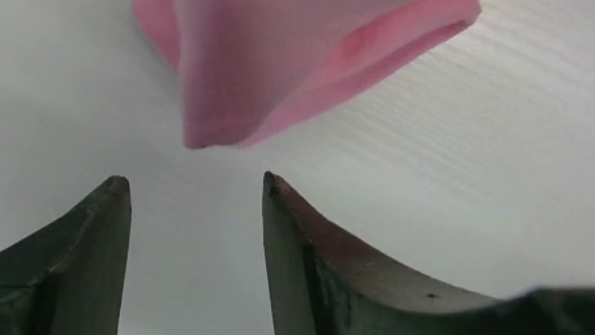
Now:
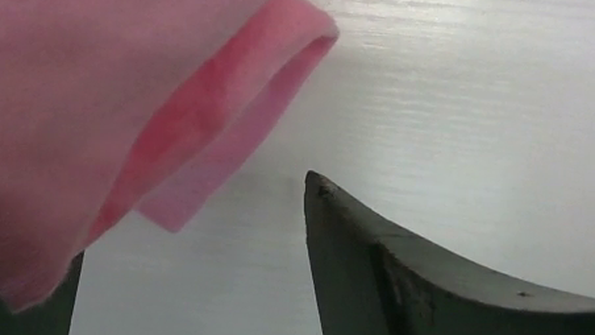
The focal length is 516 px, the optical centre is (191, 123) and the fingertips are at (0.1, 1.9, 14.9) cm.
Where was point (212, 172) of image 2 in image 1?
[304, 107]
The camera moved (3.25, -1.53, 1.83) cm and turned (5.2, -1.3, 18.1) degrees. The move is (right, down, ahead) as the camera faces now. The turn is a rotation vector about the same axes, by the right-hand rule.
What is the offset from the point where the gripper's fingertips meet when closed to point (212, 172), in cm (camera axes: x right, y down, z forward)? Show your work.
Same point in image 1: (304, 107)
Lens distortion: small
With the camera's turn undone = (304, 107) rotated by (-5.2, 1.3, -18.1) degrees = (313, 117)
Shift in x = 313 - 212 = 101 px
Pixels from centre = 313 - 191 = 122 px
Depth = (focal length * move right - pixels from centre * move ahead) / shift = (516 * 3.25 - 122 * 1.83) / 101 = (1677 - 223.26) / 101 = 1453.74 / 101 = 14.4 cm
Right of the camera = (x - centre x) * depth / focal length = (212 - 191) * 14.4 / 516 = 0.6 cm
Down from the camera = (y - centre y) * depth / focal length = (172 - 123) * 14.4 / 516 = 1.4 cm
From the fingertips = (right, down, depth) - fingertips = (0.6, 1.4, 14.4) - (0.1, 1.9, 14.9) = (0.5, -0.5, -0.5) cm
Between the fingers? yes
